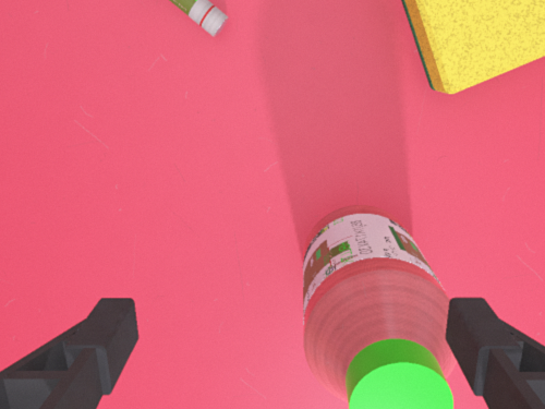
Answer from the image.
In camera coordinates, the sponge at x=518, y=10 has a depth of 0.195 m.
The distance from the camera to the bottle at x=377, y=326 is 0.158 m.
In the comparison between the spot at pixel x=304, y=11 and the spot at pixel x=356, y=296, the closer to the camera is the spot at pixel x=356, y=296.
